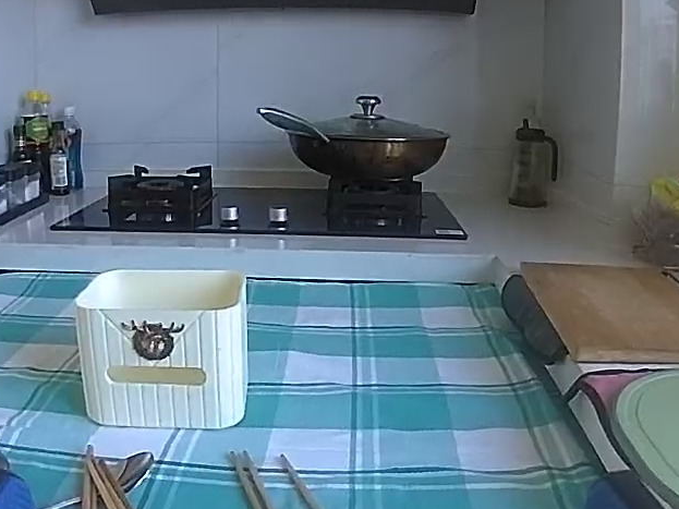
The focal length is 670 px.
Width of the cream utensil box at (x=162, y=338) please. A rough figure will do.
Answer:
163 mm
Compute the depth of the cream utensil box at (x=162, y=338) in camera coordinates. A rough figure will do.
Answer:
616 mm
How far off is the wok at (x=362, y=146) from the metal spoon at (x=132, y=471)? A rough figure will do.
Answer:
809 mm
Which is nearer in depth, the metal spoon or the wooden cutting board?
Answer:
the metal spoon
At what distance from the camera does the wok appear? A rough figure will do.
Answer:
1198 mm
